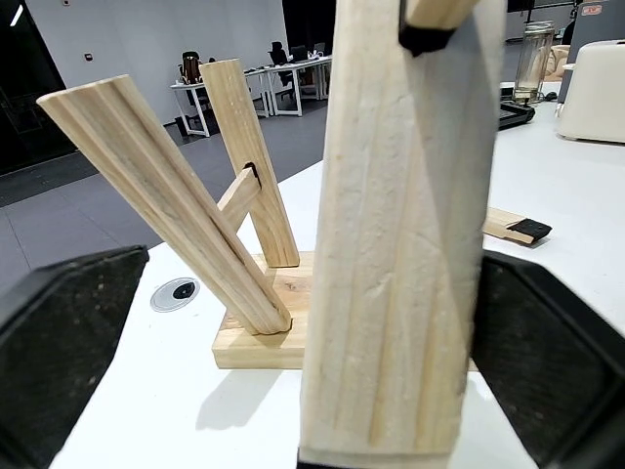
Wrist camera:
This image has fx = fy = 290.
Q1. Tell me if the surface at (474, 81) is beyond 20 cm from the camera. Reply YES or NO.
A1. NO

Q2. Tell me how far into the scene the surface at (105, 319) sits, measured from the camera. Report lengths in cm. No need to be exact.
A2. 8 cm

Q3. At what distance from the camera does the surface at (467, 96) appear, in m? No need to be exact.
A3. 0.07 m

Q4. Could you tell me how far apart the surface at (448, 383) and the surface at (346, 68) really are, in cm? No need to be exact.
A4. 8 cm

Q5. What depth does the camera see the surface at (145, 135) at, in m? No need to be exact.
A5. 0.14 m

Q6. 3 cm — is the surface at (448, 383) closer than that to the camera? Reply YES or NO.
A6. NO

